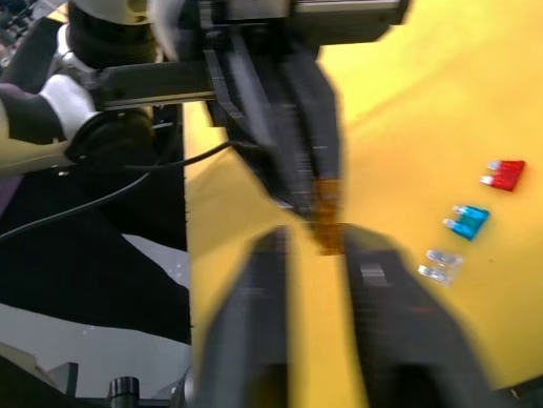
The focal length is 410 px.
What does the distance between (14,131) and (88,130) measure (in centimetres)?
5.1

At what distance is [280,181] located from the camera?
0.363 feet

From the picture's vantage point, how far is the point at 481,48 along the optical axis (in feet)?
0.945

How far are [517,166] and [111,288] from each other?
76.0 centimetres

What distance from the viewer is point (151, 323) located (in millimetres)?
879

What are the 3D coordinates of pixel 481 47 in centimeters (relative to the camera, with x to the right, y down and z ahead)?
(15.1, -11.2, 28.9)

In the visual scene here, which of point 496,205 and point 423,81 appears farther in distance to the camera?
point 423,81

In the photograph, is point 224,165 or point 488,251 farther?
point 224,165

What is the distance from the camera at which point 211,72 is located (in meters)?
0.146

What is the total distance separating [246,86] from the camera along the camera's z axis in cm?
13.0

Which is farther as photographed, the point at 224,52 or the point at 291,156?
the point at 224,52

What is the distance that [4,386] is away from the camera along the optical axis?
8.72 inches

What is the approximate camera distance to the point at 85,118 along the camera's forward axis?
1.026 feet

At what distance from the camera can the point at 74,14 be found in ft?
0.811

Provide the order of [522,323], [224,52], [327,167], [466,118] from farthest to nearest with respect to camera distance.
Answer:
1. [466,118]
2. [522,323]
3. [224,52]
4. [327,167]

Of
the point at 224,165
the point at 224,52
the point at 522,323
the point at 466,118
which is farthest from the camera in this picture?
the point at 224,165

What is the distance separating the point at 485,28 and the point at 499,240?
0.178 meters

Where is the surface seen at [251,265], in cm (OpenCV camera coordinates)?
(-0.4, 1.2, 7.9)

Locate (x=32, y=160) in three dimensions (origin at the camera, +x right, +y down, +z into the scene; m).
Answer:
(-0.184, -0.033, 0.314)

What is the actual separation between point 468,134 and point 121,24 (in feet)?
0.743

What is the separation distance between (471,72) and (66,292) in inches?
29.57

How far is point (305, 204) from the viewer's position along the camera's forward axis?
10.3 centimetres

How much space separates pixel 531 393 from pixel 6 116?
34.3 centimetres
